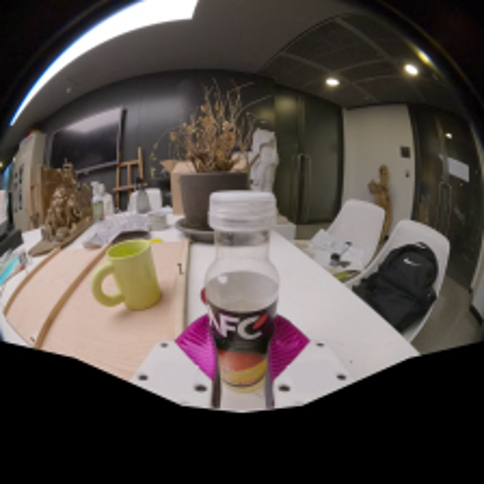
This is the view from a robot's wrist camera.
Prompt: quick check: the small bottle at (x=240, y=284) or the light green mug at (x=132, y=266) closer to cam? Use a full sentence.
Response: Depth-wise, of the small bottle at (x=240, y=284) and the light green mug at (x=132, y=266), the nearer is the small bottle.

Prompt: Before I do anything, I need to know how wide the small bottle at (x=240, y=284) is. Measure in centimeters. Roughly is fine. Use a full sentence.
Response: The breadth of the small bottle at (x=240, y=284) is about 4 cm.

